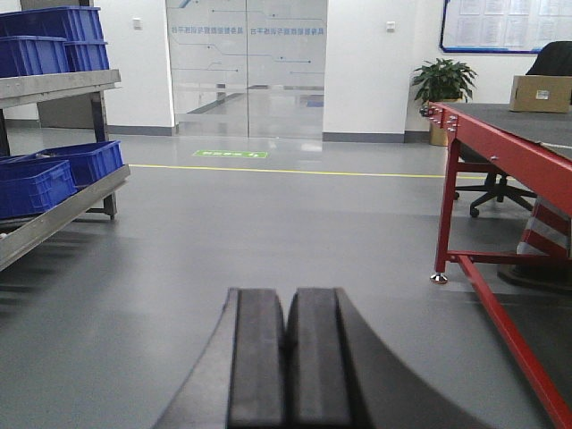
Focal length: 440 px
Input: what is distance of the spot at [379, 280] to the camera
Reply in plain English.
Output: About 6.8ft from the camera.
Input: In this picture, how far from the camera is the spot at [297, 258]? Reply in plain English.
Output: Around 7.5ft.
Input: What's the camera depth reading for the spot at [191, 193]? Reply in plain English.
Output: Estimated at 10.6ft.
Input: I want to know how far the spot at [206, 173] is from the camera. Reply in plain English.
Output: Looks like 12.4ft.
Input: Find the distance between the spot at [374, 342] and the camera. Reply in plain English.
Output: I'd say 0.3ft.
Input: I'm trying to figure out how much farther back the spot at [486, 275] is than the spot at [410, 413]. Any idea? Reply in plain English.
Output: The spot at [486, 275] sits 6.6ft further back.
